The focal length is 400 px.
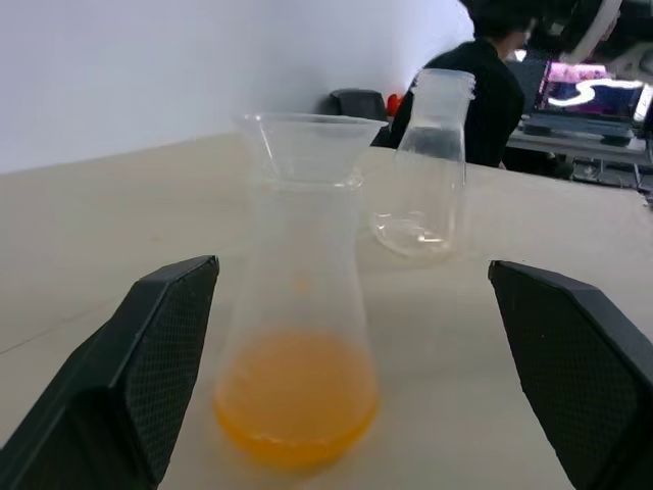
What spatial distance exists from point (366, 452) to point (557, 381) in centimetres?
12.2

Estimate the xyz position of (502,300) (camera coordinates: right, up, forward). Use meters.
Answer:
(0.043, -0.013, 0.097)

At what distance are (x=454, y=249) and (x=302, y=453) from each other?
0.854ft

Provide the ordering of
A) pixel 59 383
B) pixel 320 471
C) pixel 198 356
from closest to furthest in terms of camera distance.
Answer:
1. pixel 59 383
2. pixel 198 356
3. pixel 320 471

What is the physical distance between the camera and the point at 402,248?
0.352 m

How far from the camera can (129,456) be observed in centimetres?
6.1

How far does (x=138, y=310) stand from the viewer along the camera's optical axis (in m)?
0.066

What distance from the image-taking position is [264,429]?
168 mm

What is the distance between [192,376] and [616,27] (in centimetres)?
30.5

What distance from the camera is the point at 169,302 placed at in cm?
7.0

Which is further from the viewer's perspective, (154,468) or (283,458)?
(283,458)

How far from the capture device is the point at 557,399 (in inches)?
2.82

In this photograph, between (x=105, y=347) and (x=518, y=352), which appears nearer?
(x=105, y=347)

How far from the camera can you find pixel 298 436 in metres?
0.167

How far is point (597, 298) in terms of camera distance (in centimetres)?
7.3

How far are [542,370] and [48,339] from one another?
0.264 metres

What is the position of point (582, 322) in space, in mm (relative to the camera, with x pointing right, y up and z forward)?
(43, -13, 67)
